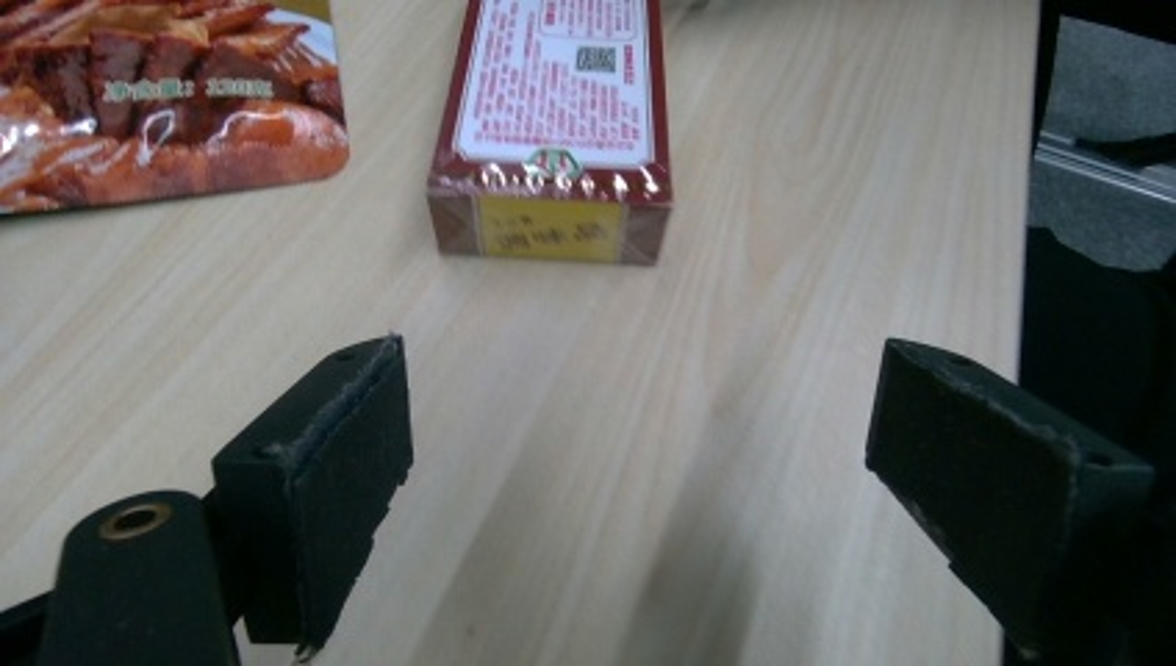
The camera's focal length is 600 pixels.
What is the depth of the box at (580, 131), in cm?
15.3
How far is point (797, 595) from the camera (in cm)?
12.4
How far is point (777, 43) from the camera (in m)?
0.217
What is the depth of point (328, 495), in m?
0.068
